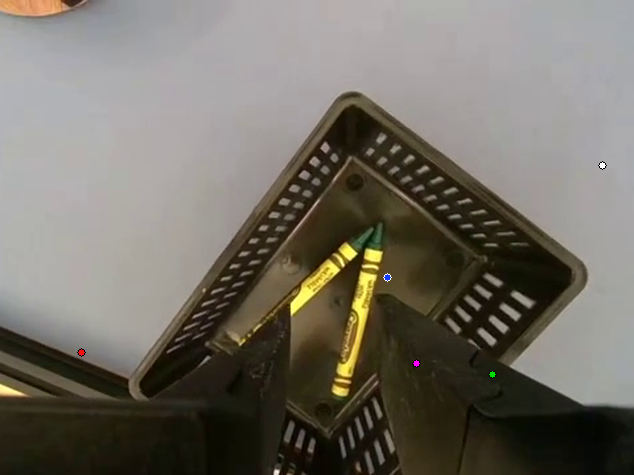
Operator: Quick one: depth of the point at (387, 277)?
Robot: Roughly 22.7 cm from the viewpoint.
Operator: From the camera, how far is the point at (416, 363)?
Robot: Around 7.5 cm.
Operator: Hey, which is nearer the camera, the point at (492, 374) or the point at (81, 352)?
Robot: Going with the point at (492, 374).
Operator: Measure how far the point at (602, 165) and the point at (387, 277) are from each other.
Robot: They're about 11.5 cm apart.
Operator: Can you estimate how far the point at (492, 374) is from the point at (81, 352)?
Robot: roughly 24.6 cm
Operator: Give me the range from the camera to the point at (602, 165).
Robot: Roughly 21.6 cm.
